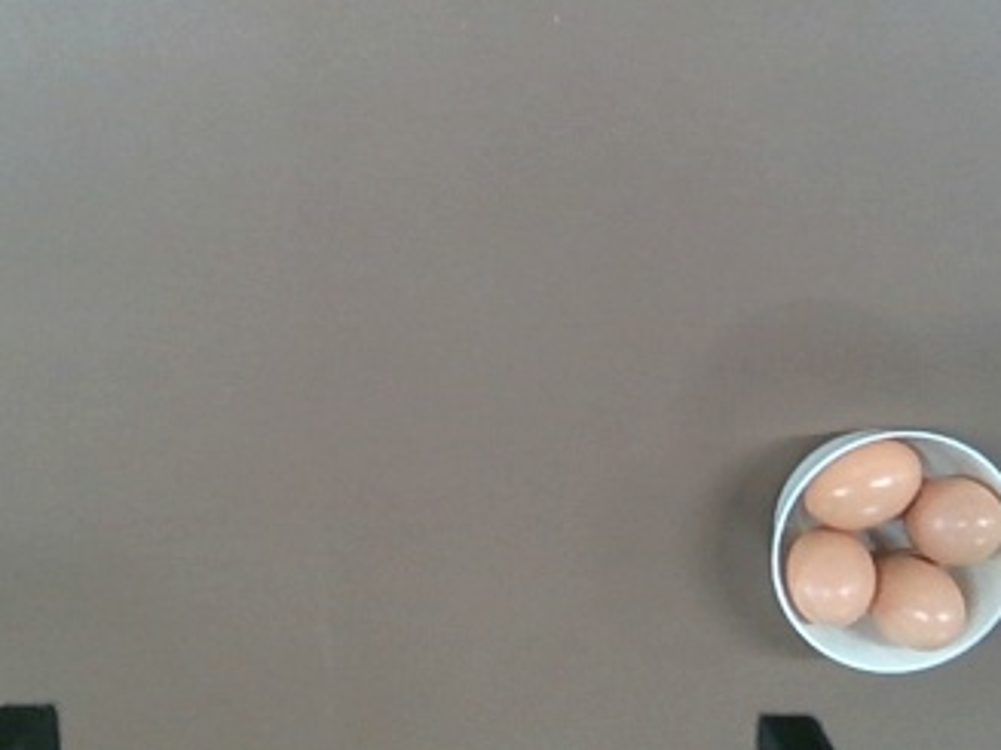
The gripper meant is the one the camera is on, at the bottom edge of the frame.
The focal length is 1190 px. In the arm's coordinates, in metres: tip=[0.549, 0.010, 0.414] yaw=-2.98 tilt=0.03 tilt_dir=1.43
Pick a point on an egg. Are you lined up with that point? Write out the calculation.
Egg: at (873, 479)
Going straight down, the gripper lands at: (475, 305)
Gap right in the picture ≈ 0.185 m
Gap up in the picture ≈ -0.078 m
Picture right, in the arm's axes = (cos(yaw), sin(yaw)) = (cos(-2.98), sin(-2.98)) = (-0.987, -0.161)
Picture up, in the arm's axes = (-sin(yaw), cos(yaw)) = (0.161, -0.987)
Move = gap right · picture right + gap up · picture up = 0.185 · (-0.987, -0.161) + (-0.078) · (0.161, -0.987) = (-0.195, 0.047) m
Target = tip + move = (0.549, 0.010) + (-0.195, 0.047) = (0.354, 0.057) m
Distance to move = √((-0.195)² + 0.047²) = 0.201 m
Lined up (within 0.02 m)? 0.201 ≥ 0.02, so no
